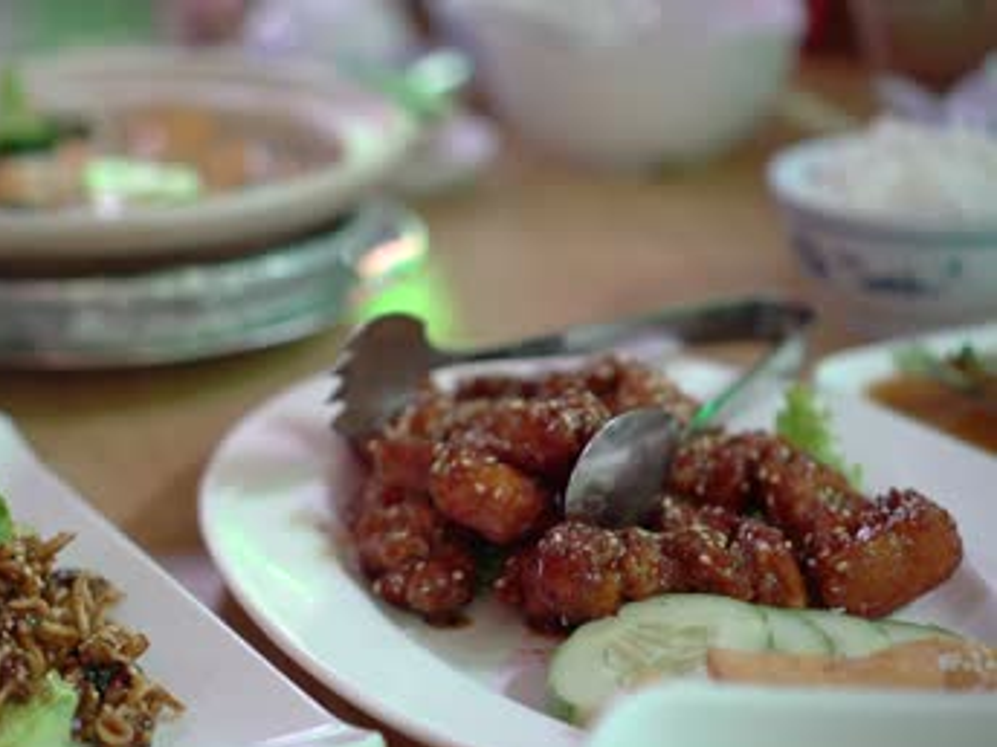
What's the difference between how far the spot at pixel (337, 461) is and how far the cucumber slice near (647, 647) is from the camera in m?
0.143
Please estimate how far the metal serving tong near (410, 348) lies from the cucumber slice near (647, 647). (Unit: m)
0.184
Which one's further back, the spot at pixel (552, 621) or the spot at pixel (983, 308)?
spot at pixel (983, 308)
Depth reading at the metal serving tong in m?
0.880
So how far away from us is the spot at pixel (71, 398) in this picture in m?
0.998
